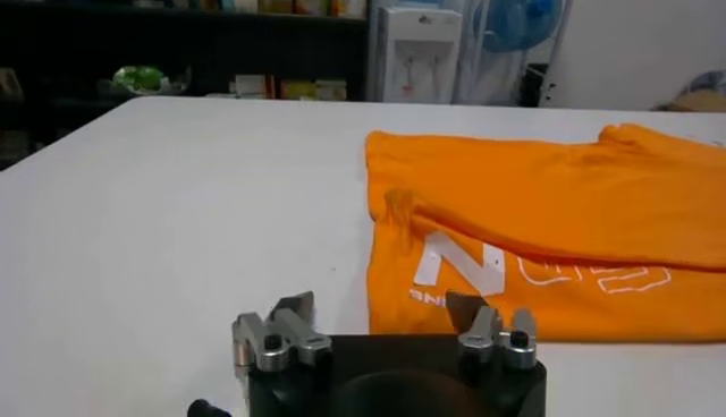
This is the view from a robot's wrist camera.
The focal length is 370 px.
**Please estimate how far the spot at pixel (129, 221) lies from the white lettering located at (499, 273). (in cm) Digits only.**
29.1

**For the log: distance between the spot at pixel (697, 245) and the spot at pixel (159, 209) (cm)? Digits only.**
45.1

